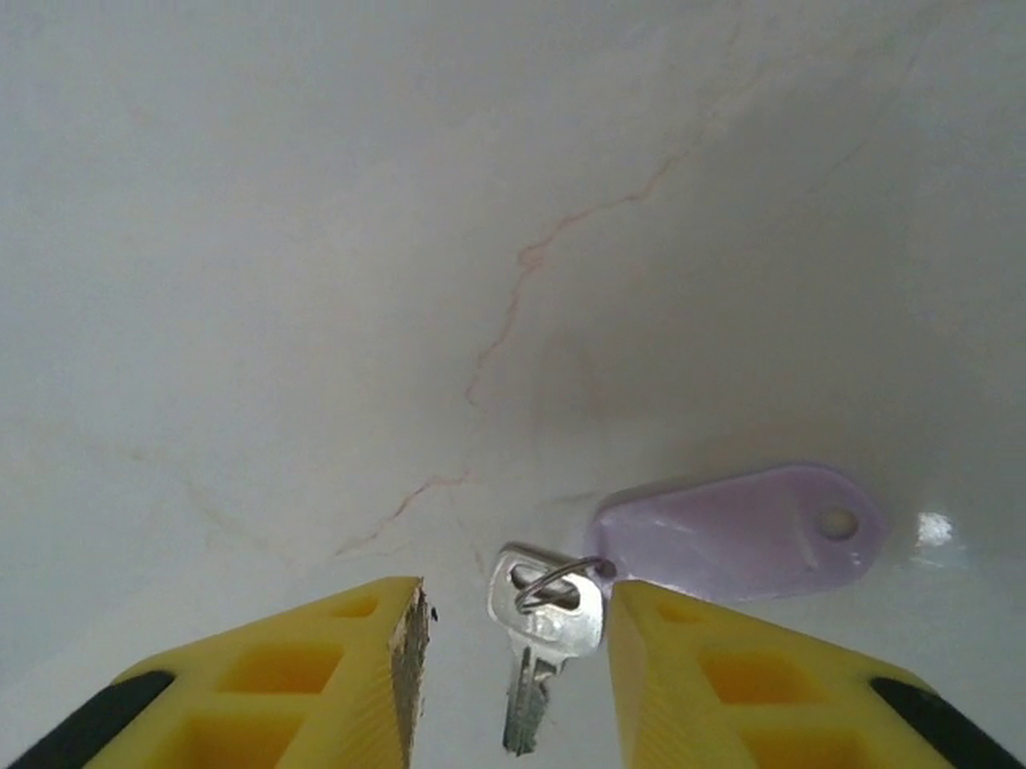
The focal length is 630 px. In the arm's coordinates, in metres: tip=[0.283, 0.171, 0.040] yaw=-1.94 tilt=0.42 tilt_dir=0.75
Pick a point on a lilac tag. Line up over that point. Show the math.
Lilac tag: pixel (739, 534)
Going straight down, the gripper lands at: (570, 528)
Error right in the picture: about 0.029 m
Error up in the picture: about 0.005 m
Picture right, in the arm's axes = (cos(yaw), sin(yaw)) = (cos(-1.94), sin(-1.94)) = (-0.361, -0.933)
Picture up, in the arm's axes = (-sin(yaw), cos(yaw)) = (0.933, -0.361)
Move = error right * picture right + error up * picture up = 0.029 * (-0.361, -0.933) + 0.005 * (0.933, -0.361) = (-0.006, -0.029) m
Goal = tip + move = (0.283, 0.171) + (-0.006, -0.029) = (0.277, 0.142) m
Length of the move = sqrt((-0.006)^2 + (-0.029)^2) = 0.030 m
Lined up before moving (within 0.02 m)? 0.030 >= 0.02, so no
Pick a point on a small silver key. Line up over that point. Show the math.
Small silver key: pixel (545, 633)
Going straight down, the gripper lands at: (570, 528)
Error right in the picture: about -0.005 m
Error up in the picture: about -0.026 m
Picture right, in the arm's axes = (cos(yaw), sin(yaw)) = (cos(-1.94), sin(-1.94)) = (-0.361, -0.933)
Picture up, in the arm's axes = (-sin(yaw), cos(yaw)) = (0.933, -0.361)
Move = error right * picture right + error up * picture up = -0.005 * (-0.361, -0.933) + (-0.026) * (0.933, -0.361) = (-0.022, 0.014) m
Goal = tip + move = (0.283, 0.171) + (-0.022, 0.014) = (0.261, 0.185) m
Length of the move = sqrt((-0.022)^2 + 0.014^2) = 0.026 m
Lined up before moving (within 0.02 m)? 0.026 >= 0.02, so no
